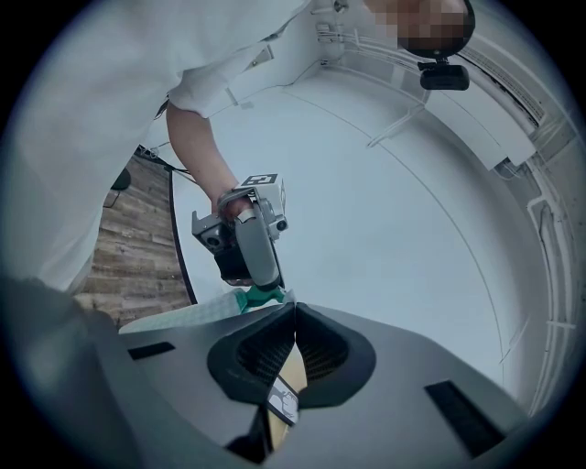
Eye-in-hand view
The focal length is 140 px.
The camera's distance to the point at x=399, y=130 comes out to 954 mm.
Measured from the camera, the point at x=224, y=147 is 1388 mm away.
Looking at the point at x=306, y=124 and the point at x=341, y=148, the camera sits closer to the point at x=341, y=148.
